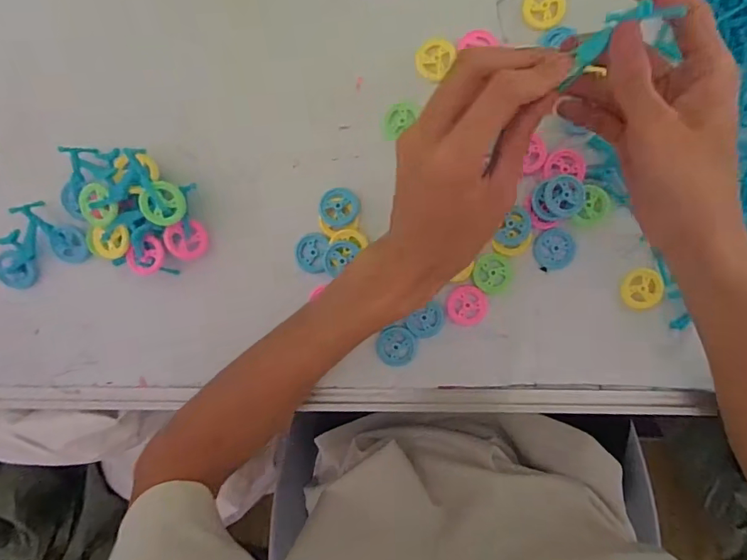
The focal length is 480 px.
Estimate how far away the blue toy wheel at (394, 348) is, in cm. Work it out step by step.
Opposite edges: (375, 345), (417, 345)
Physical size ≈ 3.2 cm
Size in pixels = 417 - 375 = 42 px
Depth = focal length * physical size / size in pixels = 480 * 3.2 / 42 = 36.6 cm
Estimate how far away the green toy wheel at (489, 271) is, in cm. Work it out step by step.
Opposite edges: (491, 253), (491, 294)
Physical size ≈ 3.1 cm
Size in pixels = 294 - 253 = 41 px
Depth = focal length * physical size / size in pixels = 480 * 3.1 / 41 = 36.3 cm
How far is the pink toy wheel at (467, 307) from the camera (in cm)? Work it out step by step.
Opposite edges: (445, 305), (489, 305)
Physical size ≈ 3.3 cm
Size in pixels = 489 - 445 = 44 px
Depth = focal length * physical size / size in pixels = 480 * 3.3 / 44 = 36.0 cm
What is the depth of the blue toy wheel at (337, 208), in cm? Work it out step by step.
Opposite edges: (318, 208), (360, 208)
Physical size ≈ 3.1 cm
Size in pixels = 360 - 318 = 42 px
Depth = focal length * physical size / size in pixels = 480 * 3.1 / 42 = 35.4 cm
